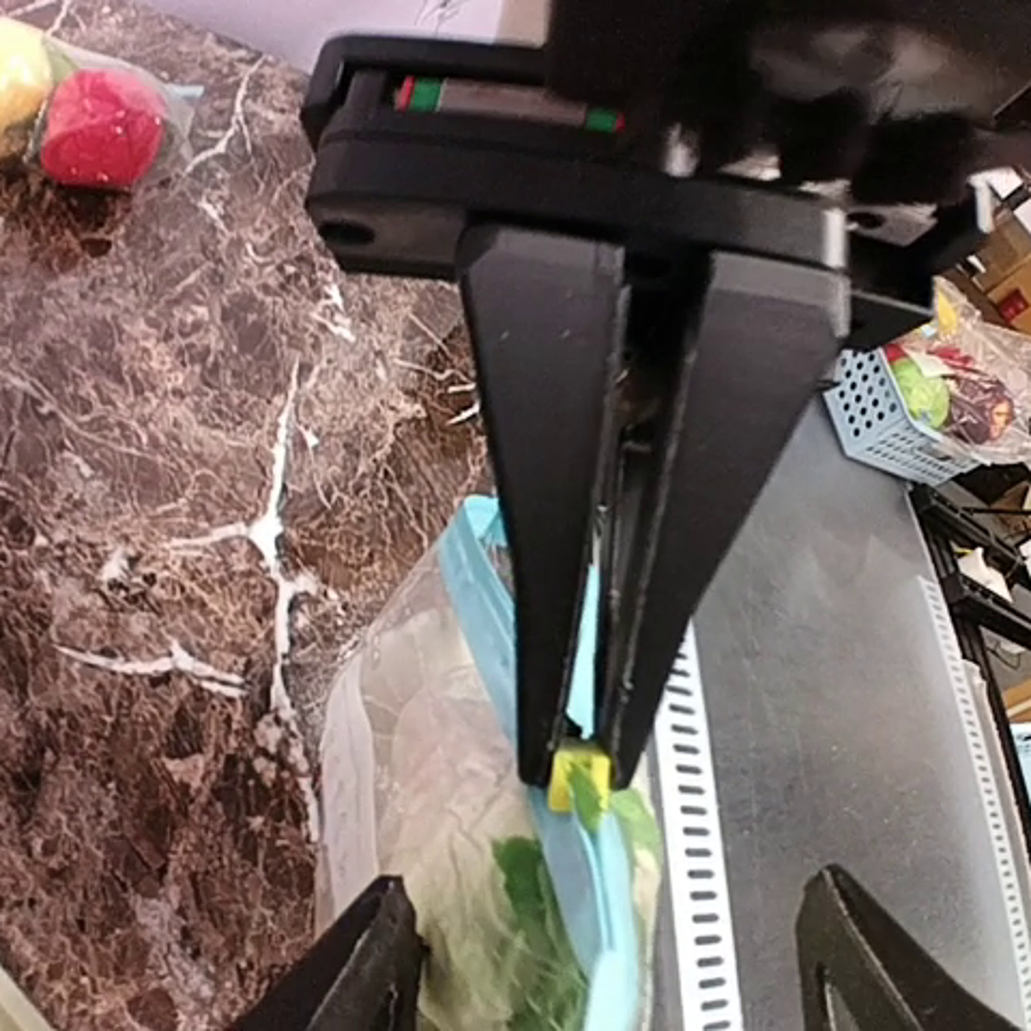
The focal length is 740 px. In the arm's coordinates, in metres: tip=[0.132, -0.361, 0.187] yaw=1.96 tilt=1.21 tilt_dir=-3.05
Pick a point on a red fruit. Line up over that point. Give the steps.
Red fruit: at (104, 119)
Spot straight below the gripper: (611, 909)
Gap right in the image ≈ -0.205 m
Gap up in the image ≈ 0.300 m
Image right, in the arm's axes = (cos(yaw), sin(yaw)) = (cos(1.96), sin(1.96)) = (-0.379, 0.925)
Image up, in the arm's axes = (-sin(yaw), cos(yaw)) = (-0.925, -0.379)
Move = gap right × image right + gap up × image up = -0.205 × (-0.379, 0.925) + 0.300 × (-0.925, -0.379) = (-0.200, -0.303) m
New position = tip + move = (0.132, -0.361) + (-0.200, -0.303) = (-0.068, -0.664) m
Length of the move = √((-0.200)² + (-0.303)²) = 0.363 m
Lined up before moving (within 0.02 m)? 0.363 ≥ 0.02, so no
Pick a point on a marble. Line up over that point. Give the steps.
Marble: at (123, 344)
Spot straight below the gripper: (611, 909)
Gap right in the image ≈ -0.135 m
Gap up in the image ≈ 0.221 m
Image right, in the arm's axes = (cos(yaw), sin(yaw)) = (cos(1.96), sin(1.96)) = (-0.379, 0.925)
Image up, in the arm's axes = (-sin(yaw), cos(yaw)) = (-0.925, -0.379)
Move = gap right × image right + gap up × image up = -0.135 × (-0.379, 0.925) + 0.221 × (-0.925, -0.379) = (-0.153, -0.209) m
New position = tip + move = (0.132, -0.361) + (-0.153, -0.209) = (-0.021, -0.570) m
Length of the move = √((-0.153)² + (-0.209)²) = 0.259 m
Lined up before moving (within 0.02 m)? 0.259 ≥ 0.02, so no
